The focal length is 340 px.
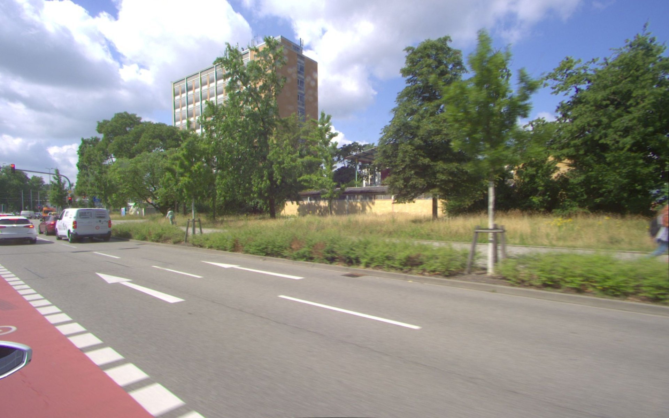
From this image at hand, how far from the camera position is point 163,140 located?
72984mm

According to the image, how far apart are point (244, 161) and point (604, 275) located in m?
26.6

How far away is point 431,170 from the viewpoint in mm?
19313

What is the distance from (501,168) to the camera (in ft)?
24.8

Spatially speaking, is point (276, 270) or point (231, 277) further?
point (276, 270)

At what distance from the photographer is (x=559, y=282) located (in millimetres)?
6722

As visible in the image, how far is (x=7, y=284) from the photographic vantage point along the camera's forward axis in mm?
7610

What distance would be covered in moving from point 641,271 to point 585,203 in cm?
1759

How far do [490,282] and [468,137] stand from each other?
308cm

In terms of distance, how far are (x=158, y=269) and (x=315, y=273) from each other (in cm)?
449

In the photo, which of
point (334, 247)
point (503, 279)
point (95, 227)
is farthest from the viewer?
point (95, 227)

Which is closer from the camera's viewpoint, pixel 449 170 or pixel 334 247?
pixel 334 247

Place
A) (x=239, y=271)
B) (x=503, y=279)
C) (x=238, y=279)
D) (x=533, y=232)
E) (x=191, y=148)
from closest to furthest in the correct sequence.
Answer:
(x=503, y=279), (x=238, y=279), (x=239, y=271), (x=533, y=232), (x=191, y=148)

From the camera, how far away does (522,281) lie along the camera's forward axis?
271 inches

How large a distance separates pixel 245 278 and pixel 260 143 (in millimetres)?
24651

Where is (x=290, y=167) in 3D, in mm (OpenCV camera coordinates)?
(-3386, -3520, 25820)

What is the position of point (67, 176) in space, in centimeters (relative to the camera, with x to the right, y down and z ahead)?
(-2715, -380, 3476)

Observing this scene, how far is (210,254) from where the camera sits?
1346 centimetres

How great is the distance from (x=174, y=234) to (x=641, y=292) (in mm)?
18362

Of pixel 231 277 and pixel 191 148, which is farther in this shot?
pixel 191 148

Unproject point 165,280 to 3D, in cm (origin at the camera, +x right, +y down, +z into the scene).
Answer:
(-404, 149, 816)

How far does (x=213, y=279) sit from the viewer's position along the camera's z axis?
8257 millimetres

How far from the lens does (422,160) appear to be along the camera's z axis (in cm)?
1913
